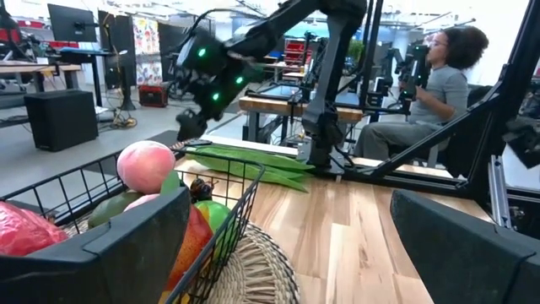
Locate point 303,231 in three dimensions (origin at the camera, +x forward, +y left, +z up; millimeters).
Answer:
(473, -55, -134)

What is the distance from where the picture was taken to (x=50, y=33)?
129.58 inches

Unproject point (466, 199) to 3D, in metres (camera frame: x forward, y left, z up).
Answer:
(0.630, -0.453, -0.106)

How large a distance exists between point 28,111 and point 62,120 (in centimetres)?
30.1

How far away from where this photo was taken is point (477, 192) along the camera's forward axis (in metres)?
0.620

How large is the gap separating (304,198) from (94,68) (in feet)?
13.601

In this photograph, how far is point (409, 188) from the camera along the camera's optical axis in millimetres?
660

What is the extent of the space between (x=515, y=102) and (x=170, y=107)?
16.257 ft

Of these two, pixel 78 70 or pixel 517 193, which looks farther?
pixel 78 70

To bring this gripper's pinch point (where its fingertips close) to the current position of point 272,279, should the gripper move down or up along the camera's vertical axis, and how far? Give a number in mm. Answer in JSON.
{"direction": "down", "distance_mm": 147}

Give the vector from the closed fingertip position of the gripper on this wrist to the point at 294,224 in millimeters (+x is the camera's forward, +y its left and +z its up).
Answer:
(384, -30, -107)

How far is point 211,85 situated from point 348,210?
36.4 cm

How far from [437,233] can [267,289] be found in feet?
1.014

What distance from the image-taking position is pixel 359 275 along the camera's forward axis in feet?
1.265

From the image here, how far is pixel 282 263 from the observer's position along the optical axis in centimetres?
38.8

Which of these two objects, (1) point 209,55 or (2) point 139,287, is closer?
(2) point 139,287

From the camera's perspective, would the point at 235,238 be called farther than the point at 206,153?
No

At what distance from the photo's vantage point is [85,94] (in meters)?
2.966

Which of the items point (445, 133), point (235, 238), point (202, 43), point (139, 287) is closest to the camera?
point (139, 287)

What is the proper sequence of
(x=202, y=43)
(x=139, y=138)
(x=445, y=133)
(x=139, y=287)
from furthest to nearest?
(x=139, y=138) → (x=445, y=133) → (x=202, y=43) → (x=139, y=287)

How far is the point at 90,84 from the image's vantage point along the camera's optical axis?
12.453 ft

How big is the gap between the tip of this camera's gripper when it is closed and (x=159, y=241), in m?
0.053

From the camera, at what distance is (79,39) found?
3.506 metres

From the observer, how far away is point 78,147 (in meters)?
2.886

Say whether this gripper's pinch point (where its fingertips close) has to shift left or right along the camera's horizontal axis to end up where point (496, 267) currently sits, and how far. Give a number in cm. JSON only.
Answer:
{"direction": "right", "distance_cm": 4.2}

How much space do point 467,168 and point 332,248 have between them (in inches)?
19.49

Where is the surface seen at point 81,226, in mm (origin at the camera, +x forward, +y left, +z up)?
(426, 300, -114)
